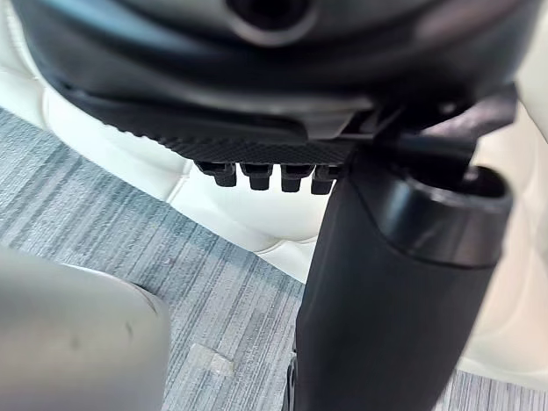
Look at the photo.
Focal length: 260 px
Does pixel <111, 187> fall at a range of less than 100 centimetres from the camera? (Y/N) Y
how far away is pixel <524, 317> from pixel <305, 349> Roughly 54.2 centimetres.
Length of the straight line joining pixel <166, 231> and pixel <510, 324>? approx 64.1 centimetres
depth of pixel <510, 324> Roughly 39.9 centimetres from the viewpoint.
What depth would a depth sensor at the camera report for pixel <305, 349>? 6.4 centimetres from the camera.
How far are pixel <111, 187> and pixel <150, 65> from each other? ~55.4 centimetres
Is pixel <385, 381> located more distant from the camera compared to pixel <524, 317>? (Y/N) N
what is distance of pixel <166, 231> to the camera The depth is 53.9 centimetres.
